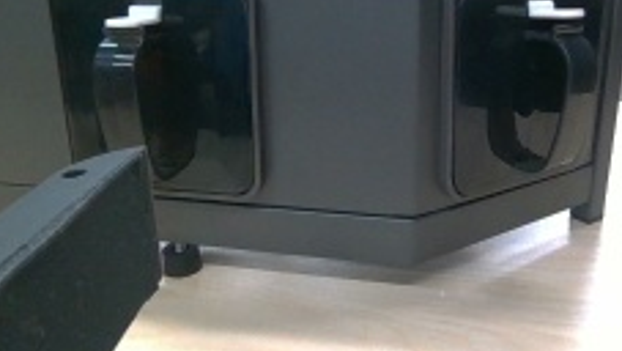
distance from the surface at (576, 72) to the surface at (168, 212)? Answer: roughly 127 mm
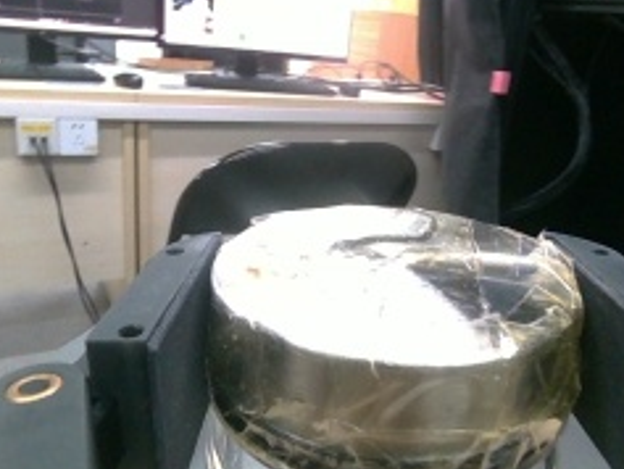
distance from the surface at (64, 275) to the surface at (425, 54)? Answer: roughly 1278 mm
